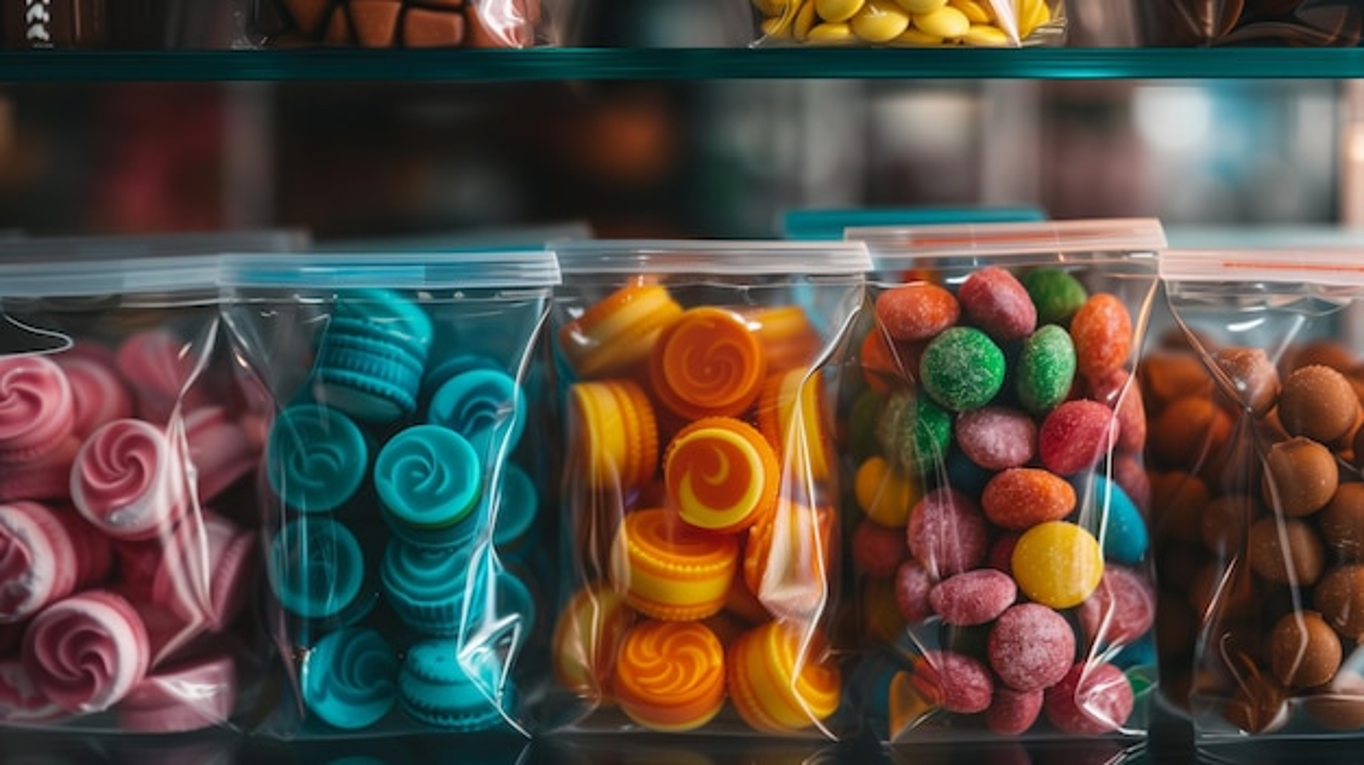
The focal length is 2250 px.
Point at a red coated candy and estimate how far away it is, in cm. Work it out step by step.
Pixel: (1027, 498)
Opposite edges: (981, 500), (1075, 498)
Size in pixels = sqrt((1075 - 981)**2 + (500 - 498)**2) = 94 px
True size ~ 1.8 cm
Depth = focal length * true size / size in pixels = 2250 * 1.8 / 94 = 43.1 cm
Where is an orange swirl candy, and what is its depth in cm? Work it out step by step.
Pixel: (672, 567)
Opposite edges: (613, 545), (728, 587)
Size in pixels = sqrt((728 - 613)**2 + (587 - 545)**2) = 122 px
True size ~ 2.4 cm
Depth = focal length * true size / size in pixels = 2250 * 2.4 / 122 = 44.3 cm
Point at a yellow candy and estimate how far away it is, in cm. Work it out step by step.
Pixel: (1057, 563)
Opposite edges: (1014, 552), (1101, 574)
Size in pixels = sqrt((1101 - 1014)**2 + (574 - 552)**2) = 90 px
True size ~ 1.7 cm
Depth = focal length * true size / size in pixels = 2250 * 1.7 / 90 = 42.5 cm
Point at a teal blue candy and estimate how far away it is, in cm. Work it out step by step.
Pixel: (314, 458)
Opposite edges: (303, 404), (327, 511)
Size in pixels = sqrt((327 - 303)**2 + (511 - 404)**2) = 110 px
True size ~ 2.1 cm
Depth = focal length * true size / size in pixels = 2250 * 2.1 / 110 = 43.0 cm
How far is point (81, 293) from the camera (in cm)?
44.4
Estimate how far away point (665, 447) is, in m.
0.444
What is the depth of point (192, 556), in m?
0.446
